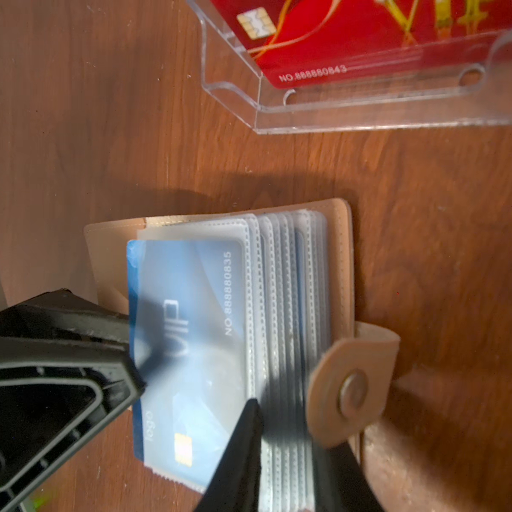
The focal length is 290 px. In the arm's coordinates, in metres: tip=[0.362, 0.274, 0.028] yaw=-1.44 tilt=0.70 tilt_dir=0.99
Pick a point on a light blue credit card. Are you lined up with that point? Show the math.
Light blue credit card: pixel (187, 319)
Spot straight below the gripper: (291, 415)
Gap right in the picture ≈ -0.039 m
Gap up in the picture ≈ 0.026 m
Picture right, in the arm's axes = (cos(yaw), sin(yaw)) = (cos(-1.44), sin(-1.44)) = (0.130, -0.991)
Picture up, in the arm's axes = (-sin(yaw), cos(yaw)) = (0.991, 0.130)
Move = gap right × picture right + gap up × picture up = -0.039 × (0.130, -0.991) + 0.026 × (0.991, 0.130) = (0.021, 0.042) m
Goal = tip + move = (0.362, 0.274) + (0.021, 0.042) = (0.383, 0.316) m
Length of the move = √(0.021² + 0.042²) = 0.047 m
Lined up (within 0.02 m)? 0.047 ≥ 0.02, so no
